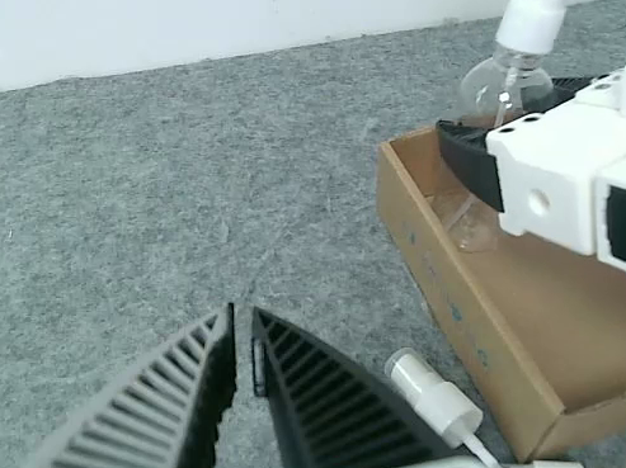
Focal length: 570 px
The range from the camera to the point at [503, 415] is 264 millimetres.
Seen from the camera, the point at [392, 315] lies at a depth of 330 millimetres.
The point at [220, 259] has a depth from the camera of 360 millimetres.
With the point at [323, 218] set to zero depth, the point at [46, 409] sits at -76 millimetres.
